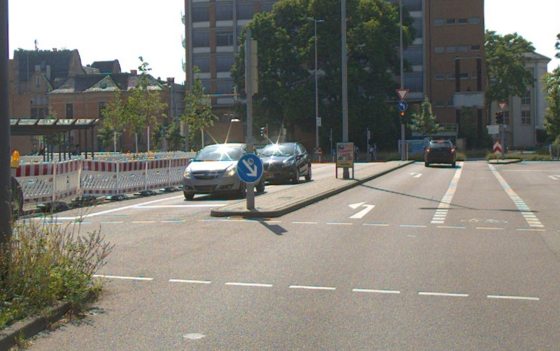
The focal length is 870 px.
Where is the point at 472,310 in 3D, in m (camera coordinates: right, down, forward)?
(1.76, 1.18, 8.10)

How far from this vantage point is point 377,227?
15.7 meters

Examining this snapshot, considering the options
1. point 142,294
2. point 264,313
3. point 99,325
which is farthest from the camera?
point 142,294

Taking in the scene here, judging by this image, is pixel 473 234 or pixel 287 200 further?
pixel 287 200

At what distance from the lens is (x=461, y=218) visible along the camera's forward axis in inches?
697

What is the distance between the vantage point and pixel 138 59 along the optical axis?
45.3 metres

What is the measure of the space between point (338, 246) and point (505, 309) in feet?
16.1

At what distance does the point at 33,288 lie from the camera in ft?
24.7

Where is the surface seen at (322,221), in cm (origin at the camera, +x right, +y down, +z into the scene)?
(81, 84, 1682)

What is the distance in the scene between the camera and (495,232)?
15.1 meters

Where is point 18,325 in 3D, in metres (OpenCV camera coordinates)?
(-2.01, 1.09, 6.70)

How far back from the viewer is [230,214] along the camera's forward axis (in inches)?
705

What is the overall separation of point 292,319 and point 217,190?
637 inches

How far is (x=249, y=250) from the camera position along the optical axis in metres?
12.4

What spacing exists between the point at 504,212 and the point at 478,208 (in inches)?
32.9

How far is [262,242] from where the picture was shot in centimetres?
1353

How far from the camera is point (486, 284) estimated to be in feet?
32.1

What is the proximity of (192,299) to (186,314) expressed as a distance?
80 cm

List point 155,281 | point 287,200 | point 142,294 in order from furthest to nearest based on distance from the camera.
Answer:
1. point 287,200
2. point 155,281
3. point 142,294

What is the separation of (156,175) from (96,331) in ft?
70.7

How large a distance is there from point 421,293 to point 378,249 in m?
3.41

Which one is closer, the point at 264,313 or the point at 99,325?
the point at 99,325

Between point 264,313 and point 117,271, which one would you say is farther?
point 117,271
